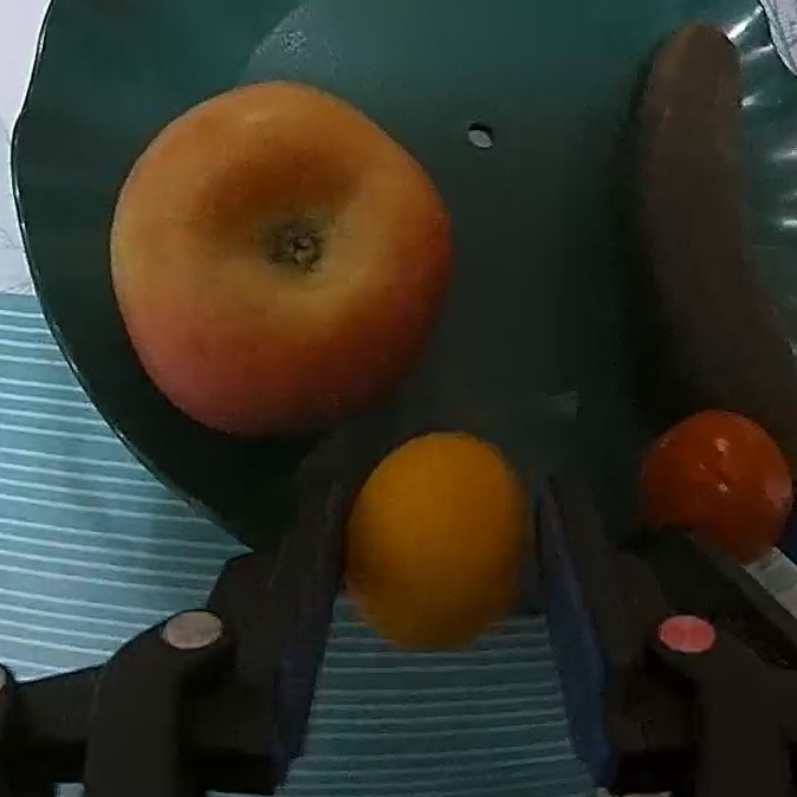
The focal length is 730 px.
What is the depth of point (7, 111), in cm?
17.4
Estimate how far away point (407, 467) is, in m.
0.112
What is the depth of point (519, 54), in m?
0.215
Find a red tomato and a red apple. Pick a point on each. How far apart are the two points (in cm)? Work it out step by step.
Red tomato: at (718, 474), depth ≈ 13.6 cm
Red apple: at (278, 240), depth ≈ 12.3 cm
Difference in the image plane ≈ 9.5 cm
Depth difference = 13.6 - 12.3 = 1.3 cm
Total distance = √(difference in the image plane² + depth difference²) = √(9.5² + 1.3²) = 9.6 cm
